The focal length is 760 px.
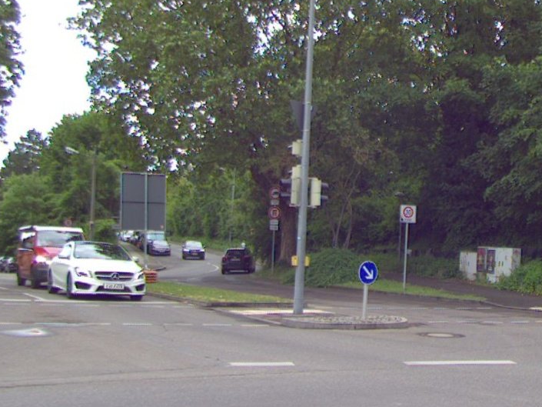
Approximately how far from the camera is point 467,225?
32755 mm

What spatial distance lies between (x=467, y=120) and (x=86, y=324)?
83.8 ft

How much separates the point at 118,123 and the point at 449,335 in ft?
85.7

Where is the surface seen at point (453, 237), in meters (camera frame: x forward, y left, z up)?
(33.70, -8.33, -1.48)

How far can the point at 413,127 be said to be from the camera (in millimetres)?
37552

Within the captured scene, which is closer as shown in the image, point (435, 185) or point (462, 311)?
point (462, 311)

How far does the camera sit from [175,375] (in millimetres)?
7987

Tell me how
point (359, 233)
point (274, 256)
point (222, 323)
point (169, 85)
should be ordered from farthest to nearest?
point (359, 233) → point (274, 256) → point (169, 85) → point (222, 323)

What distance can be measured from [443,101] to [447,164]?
3.20m

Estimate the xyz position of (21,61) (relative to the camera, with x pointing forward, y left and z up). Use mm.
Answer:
(35260, 10743, 5905)

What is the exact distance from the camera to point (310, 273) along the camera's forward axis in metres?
30.5

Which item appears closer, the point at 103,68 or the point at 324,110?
the point at 324,110

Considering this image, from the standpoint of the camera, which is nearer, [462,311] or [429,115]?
[462,311]

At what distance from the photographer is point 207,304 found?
672 inches

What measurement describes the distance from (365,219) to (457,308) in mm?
30041

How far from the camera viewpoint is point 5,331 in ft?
35.7

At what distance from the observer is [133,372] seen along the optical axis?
8001 mm

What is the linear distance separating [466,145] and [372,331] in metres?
23.6

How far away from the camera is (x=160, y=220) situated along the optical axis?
1126 inches

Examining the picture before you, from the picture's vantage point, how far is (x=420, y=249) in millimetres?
37224

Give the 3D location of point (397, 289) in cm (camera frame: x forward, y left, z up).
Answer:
(2528, -434, -280)

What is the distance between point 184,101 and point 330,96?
6.13 metres

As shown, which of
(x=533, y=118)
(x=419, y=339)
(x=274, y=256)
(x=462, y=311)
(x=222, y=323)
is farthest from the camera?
(x=274, y=256)
